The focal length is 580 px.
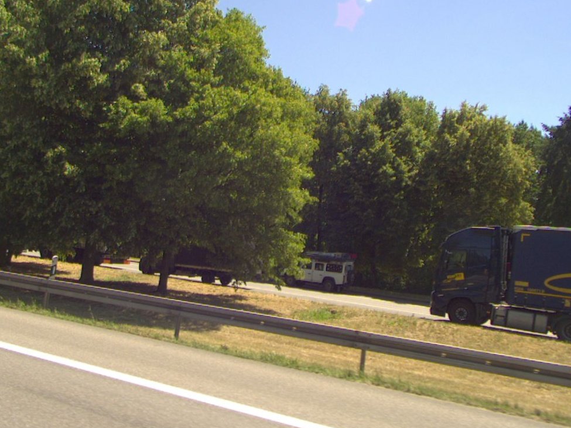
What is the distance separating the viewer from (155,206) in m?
18.3

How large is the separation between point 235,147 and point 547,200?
57521 millimetres

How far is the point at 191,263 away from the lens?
30.9 m

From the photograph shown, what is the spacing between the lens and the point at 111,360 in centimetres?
825

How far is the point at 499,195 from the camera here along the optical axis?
37.8 metres

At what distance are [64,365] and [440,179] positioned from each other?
3481 cm

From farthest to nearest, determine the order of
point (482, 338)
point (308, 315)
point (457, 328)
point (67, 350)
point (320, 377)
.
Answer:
point (308, 315) → point (457, 328) → point (482, 338) → point (320, 377) → point (67, 350)

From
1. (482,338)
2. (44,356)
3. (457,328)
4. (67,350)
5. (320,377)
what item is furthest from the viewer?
(457,328)

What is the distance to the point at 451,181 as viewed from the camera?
38208 mm

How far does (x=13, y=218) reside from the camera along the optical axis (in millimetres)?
20067

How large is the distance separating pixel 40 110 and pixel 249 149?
7332 millimetres

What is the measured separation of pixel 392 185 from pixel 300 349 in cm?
2524

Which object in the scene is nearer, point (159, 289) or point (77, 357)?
point (77, 357)

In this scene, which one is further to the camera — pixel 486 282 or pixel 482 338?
pixel 486 282

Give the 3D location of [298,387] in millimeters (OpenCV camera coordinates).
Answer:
(191, 2391, 8120)

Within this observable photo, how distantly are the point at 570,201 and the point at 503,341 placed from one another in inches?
2192

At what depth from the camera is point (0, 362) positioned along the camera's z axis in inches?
275

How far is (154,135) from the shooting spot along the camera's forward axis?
20.3 m

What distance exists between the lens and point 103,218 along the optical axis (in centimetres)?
1823

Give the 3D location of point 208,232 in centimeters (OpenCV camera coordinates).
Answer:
(-284, 65, 2099)

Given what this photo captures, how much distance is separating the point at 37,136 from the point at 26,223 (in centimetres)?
277

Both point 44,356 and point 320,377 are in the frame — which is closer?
point 44,356

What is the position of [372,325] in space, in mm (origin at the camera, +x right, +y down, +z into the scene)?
(2944, 3704, 19979)
